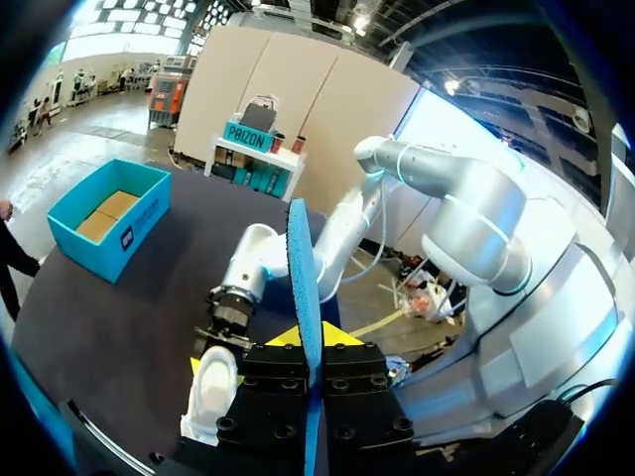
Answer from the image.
1. Can you tell if the point at (333, 271) is closer to the camera than the point at (350, 359)? (yes/no)
No
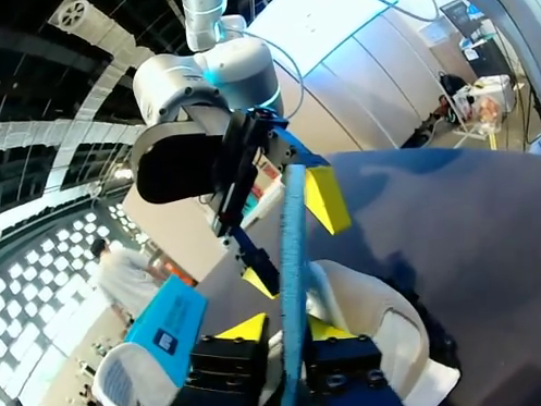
2. Can you tell if the point at (163, 257) is closer to the camera than the point at (453, 158)? (yes/no)
No
